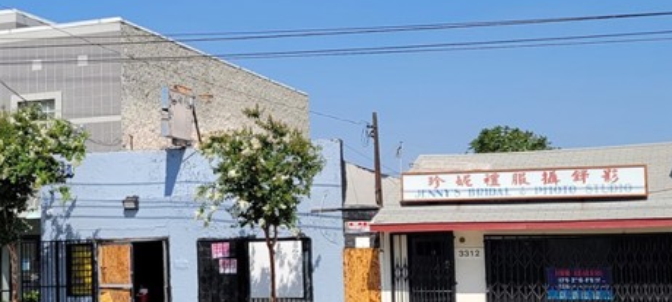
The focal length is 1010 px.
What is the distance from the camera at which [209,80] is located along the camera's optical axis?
113 feet

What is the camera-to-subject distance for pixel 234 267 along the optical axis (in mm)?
22652

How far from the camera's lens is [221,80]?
1399 inches

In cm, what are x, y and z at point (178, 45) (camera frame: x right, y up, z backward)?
(-512, 342, -3254)

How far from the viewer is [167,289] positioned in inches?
910

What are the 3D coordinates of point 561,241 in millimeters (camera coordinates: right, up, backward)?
(4616, -1865, -21186)

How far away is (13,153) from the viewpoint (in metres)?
20.9

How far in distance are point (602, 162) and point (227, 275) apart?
28.3 feet

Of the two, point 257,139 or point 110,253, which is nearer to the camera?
point 257,139

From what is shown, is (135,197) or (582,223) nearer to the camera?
(582,223)

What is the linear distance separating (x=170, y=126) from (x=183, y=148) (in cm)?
76

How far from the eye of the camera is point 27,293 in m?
24.7

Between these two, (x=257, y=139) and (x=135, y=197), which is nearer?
(x=257, y=139)

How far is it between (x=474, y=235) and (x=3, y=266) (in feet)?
46.8

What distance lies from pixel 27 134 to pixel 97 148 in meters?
7.03

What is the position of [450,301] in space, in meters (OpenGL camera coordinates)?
(2.39, -3.17, -21.48)

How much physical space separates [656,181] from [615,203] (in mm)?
1251

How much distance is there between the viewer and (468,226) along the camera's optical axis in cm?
2072

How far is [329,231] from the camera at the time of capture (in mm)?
22151

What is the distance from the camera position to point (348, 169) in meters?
23.3

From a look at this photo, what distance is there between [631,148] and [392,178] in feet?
19.6
